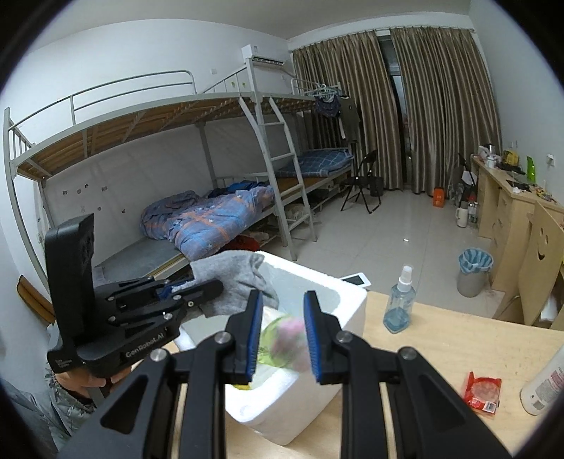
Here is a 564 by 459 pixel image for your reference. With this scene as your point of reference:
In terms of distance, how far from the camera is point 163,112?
47.26 inches

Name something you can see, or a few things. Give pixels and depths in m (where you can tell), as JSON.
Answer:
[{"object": "small packet", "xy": [483, 390]}, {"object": "bunk bed", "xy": [206, 148], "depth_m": 2.266}, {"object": "spray bottle", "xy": [400, 304], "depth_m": 0.291}, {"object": "foam box", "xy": [347, 311], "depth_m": 0.190}, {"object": "table", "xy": [441, 350], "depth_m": 0.246}]

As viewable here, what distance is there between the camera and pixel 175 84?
1.023 metres

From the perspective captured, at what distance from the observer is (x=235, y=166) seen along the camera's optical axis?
2.650m

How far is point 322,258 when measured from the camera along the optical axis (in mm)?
1862

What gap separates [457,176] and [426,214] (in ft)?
2.427

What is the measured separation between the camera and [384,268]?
157.2cm

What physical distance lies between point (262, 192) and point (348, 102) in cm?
227.0

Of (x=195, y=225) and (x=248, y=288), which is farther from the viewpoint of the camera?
(x=195, y=225)

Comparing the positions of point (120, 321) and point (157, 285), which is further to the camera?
point (157, 285)

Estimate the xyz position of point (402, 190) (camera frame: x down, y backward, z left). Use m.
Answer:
(-0.810, -3.060, -1.946)

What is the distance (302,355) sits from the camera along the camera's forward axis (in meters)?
0.130

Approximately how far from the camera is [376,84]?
2.384 m

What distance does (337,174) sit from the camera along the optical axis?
2863 millimetres

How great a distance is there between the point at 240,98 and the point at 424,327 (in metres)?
1.790

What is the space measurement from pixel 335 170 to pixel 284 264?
2.866 metres

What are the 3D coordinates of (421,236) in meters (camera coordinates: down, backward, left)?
(-0.042, -1.834, -1.377)

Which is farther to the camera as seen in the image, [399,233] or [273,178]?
[399,233]
